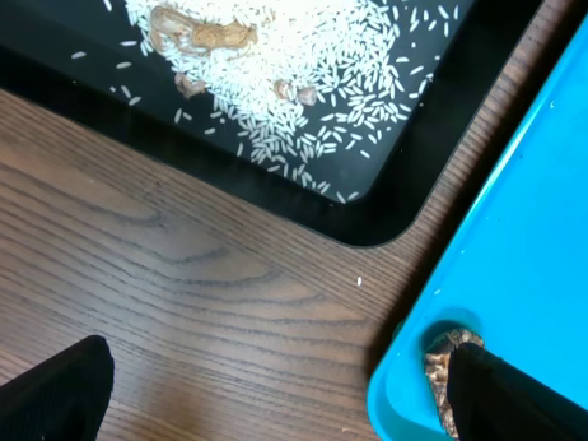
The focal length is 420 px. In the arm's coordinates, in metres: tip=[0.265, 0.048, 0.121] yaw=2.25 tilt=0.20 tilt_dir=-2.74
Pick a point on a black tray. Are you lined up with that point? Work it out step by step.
Black tray: pixel (10, 35)
Spot straight below the gripper: (267, 213)
Error right in the image: about -0.119 m
Error up in the image: about 0.087 m
Image right, in the arm's axes = (cos(yaw), sin(yaw)) = (cos(2.25), sin(2.25)) = (-0.628, 0.778)
Image up, in the arm's axes = (-sin(yaw), cos(yaw)) = (-0.778, -0.628)
Move = error right * image right + error up * image up = -0.119 * (-0.628, 0.778) + 0.087 * (-0.778, -0.628) = (0.007, -0.147) m
New position = tip + move = (0.265, 0.048) + (0.007, -0.147) = (0.272, -0.099) m
Length of the move = sqrt(0.007^2 + (-0.147)^2) = 0.147 m
Lined up (within 0.02 m)? 0.147 >= 0.02, so no
